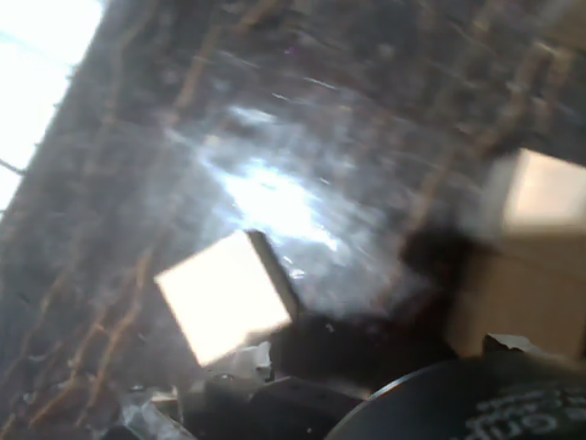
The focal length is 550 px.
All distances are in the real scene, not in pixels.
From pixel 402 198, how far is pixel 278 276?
3.21 inches

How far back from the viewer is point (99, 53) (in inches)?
12.75

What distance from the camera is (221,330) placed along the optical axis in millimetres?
267

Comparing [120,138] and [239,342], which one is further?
[120,138]

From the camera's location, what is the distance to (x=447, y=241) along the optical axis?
30.8cm

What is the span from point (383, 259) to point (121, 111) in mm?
174

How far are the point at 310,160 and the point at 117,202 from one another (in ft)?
0.379

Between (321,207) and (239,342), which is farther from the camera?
(321,207)

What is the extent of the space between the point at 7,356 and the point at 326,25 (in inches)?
10.56

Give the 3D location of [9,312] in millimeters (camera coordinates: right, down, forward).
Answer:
(-169, 55, 325)

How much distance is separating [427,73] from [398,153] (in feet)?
0.154

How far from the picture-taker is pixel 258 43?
31.8 centimetres

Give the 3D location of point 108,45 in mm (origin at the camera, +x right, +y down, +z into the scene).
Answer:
(-109, -102, 324)

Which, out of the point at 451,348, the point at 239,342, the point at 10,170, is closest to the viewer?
the point at 239,342

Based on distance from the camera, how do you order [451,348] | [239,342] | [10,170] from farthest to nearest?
[10,170]
[451,348]
[239,342]

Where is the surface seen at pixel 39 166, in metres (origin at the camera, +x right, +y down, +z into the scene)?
(-0.150, -0.032, 0.326)

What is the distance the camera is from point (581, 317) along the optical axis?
25.5cm

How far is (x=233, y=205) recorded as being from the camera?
12.48 inches

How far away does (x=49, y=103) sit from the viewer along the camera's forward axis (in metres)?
0.326

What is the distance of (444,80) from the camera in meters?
0.311

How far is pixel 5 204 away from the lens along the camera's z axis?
32.7 centimetres

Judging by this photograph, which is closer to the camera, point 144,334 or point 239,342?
point 239,342

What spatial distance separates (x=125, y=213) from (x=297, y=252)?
103 mm
